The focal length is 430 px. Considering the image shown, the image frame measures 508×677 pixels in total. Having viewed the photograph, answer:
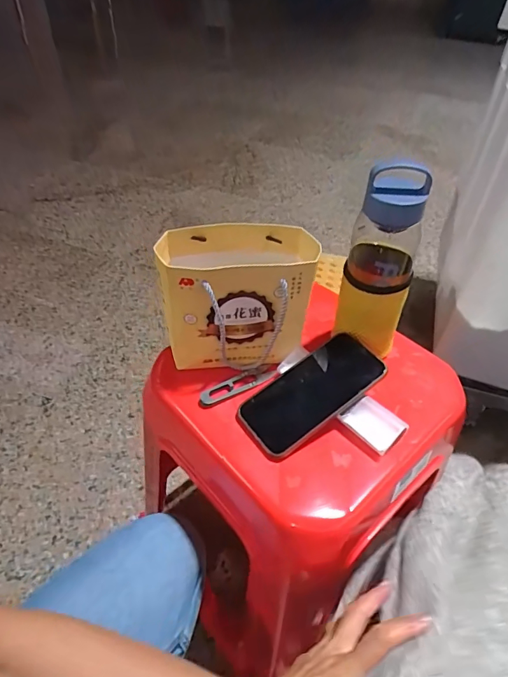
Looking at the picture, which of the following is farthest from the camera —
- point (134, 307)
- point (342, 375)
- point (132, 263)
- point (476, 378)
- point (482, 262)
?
point (132, 263)

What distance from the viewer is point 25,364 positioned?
1.102 m

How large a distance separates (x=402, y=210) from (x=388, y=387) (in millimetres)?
204

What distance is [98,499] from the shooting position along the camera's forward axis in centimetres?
88.6

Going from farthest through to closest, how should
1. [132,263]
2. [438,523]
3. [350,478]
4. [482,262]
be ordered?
[132,263] > [482,262] > [438,523] > [350,478]

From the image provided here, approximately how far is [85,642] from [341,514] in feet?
0.774

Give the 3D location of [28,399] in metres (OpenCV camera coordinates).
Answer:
(-0.534, 0.144, 1.032)

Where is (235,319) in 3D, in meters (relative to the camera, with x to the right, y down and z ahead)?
(-0.020, -0.020, 0.469)

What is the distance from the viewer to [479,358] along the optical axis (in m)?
0.851

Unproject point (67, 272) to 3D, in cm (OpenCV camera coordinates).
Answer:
(-58.1, -20.7, 135.3)

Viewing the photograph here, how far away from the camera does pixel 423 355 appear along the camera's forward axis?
1.799ft

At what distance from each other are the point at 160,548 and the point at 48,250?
1176 millimetres

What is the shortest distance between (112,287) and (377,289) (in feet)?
3.408

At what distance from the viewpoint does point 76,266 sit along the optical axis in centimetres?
138.9

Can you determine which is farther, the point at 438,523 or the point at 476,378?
the point at 476,378

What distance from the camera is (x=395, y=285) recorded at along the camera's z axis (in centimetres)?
46.2

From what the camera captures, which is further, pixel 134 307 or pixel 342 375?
pixel 134 307

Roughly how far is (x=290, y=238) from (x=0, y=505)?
0.799 metres

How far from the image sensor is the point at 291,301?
46.6 centimetres

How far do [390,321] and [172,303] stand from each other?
0.253 metres

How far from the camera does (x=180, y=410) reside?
0.482 metres

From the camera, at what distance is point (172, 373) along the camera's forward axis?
20.75 inches

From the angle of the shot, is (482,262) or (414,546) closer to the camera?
(414,546)
